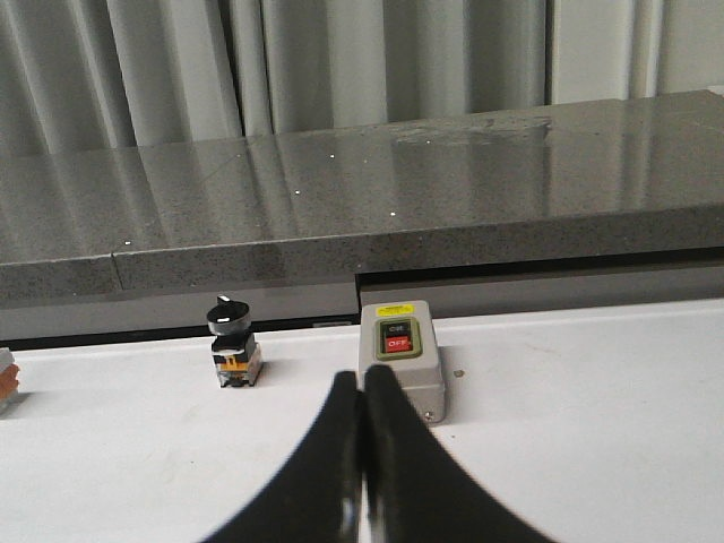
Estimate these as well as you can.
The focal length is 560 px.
Estimate the true distance between the point at x=127, y=84 and the point at x=388, y=24. Reply in plain English.
As the crow flies, the point at x=127, y=84 to the point at x=388, y=24 is 506 mm.
Need the farther of the point at x=647, y=511 and the point at x=127, y=84 from the camera. Reply in plain English.
Of the point at x=647, y=511 and the point at x=127, y=84, the one sitting further away is the point at x=127, y=84.
how far away is the point at x=177, y=22 from the camera in this shot
Reply in plain English.
From where the picture was taken, the point at x=177, y=22 is about 1021 mm away.
Compute the depth of the point at x=388, y=24 in camera coordinates. Reply in plain English.
From where the picture was taken, the point at x=388, y=24 is about 1031 mm away.
Check which of the point at x=18, y=442 and the point at x=16, y=33 is farther from the camera. Reply in plain English.
Measured from the camera, the farther of the point at x=18, y=442 and the point at x=16, y=33 is the point at x=16, y=33.
distance from camera to the point at x=66, y=479? Reply in plain English.
The distance between the lens and the point at x=66, y=479 is 393 mm.
How much is the distance from the point at x=16, y=33 to the point at x=66, y=479? Reply in plain English.
The distance of the point at x=16, y=33 from the point at x=66, y=479 is about 967 mm.
Let me check the distance from the point at x=177, y=22 to the point at x=647, y=511. Reply in plain English.
The estimated distance from the point at x=647, y=511 to the point at x=177, y=22 is 1033 mm.
